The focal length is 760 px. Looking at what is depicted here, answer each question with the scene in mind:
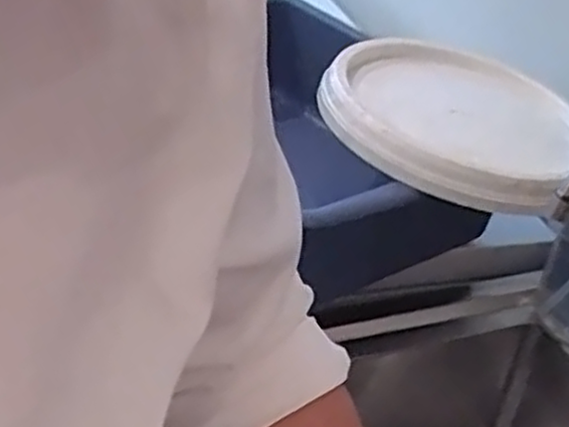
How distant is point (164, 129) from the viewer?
9.49 inches

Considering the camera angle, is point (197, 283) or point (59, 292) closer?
point (59, 292)

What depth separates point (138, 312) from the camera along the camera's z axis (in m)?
0.24

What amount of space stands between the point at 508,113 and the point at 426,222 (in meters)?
0.16

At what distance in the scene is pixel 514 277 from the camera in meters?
0.89

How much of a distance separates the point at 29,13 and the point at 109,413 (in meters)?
0.12

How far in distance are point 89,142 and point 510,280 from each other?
2.459ft

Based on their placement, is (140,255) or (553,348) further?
(553,348)

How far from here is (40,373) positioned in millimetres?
219

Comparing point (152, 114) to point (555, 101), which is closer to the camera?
point (152, 114)

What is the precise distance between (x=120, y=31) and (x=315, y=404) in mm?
231

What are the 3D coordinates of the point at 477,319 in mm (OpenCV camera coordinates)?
(221, 122, 848)

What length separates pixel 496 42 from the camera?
3.720 feet

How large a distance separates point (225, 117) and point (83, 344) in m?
0.08

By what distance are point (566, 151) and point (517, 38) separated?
1.056 ft

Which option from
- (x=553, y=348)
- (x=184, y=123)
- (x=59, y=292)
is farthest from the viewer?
(x=553, y=348)

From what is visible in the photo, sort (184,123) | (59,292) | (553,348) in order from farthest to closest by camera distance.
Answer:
(553,348), (184,123), (59,292)

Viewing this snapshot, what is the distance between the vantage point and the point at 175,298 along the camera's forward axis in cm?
25.6

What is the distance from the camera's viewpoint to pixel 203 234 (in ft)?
0.84

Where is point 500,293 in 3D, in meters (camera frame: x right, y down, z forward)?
(0.259, 0.097, 0.889)

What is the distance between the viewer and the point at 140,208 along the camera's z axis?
23.6 centimetres

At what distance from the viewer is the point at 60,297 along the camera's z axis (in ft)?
0.72

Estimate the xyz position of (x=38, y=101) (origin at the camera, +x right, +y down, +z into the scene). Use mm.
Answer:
(-65, -29, 209)
